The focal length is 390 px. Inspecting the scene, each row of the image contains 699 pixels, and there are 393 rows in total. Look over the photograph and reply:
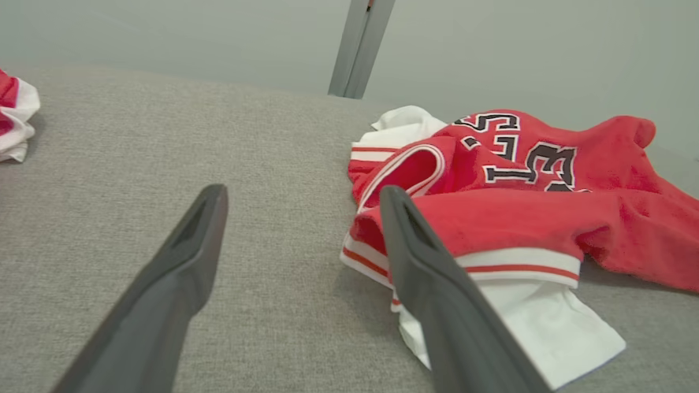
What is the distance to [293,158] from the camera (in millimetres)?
311

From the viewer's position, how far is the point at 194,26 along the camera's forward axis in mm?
624

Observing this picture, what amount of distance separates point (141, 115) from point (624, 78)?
0.974 meters

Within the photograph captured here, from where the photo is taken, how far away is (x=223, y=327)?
188mm

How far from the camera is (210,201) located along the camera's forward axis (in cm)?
9.2

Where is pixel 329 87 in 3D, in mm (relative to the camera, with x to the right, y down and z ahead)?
(-39, -216, 757)

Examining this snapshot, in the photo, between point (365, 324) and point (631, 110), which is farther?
point (631, 110)

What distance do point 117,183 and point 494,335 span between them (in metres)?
0.244

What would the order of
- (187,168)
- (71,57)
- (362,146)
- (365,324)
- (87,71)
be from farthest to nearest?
1. (71,57)
2. (87,71)
3. (362,146)
4. (187,168)
5. (365,324)

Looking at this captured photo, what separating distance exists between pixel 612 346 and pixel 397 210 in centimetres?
22.4

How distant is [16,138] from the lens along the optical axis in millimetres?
220

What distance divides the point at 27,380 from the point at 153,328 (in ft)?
0.459

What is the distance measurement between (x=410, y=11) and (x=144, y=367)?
29.42 inches

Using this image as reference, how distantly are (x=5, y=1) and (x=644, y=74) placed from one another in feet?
4.085

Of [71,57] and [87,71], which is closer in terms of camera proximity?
[87,71]

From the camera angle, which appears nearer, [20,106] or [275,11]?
[20,106]

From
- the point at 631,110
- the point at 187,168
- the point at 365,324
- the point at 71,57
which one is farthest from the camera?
the point at 631,110

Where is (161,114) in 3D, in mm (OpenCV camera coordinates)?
(-164, -72, 314)

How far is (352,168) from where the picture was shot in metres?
0.307

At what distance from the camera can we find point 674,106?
0.970 m

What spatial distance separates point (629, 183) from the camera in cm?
41.6

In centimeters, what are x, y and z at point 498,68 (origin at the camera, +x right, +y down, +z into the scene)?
(29.5, -25.8, 80.6)

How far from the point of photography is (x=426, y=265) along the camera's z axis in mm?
84
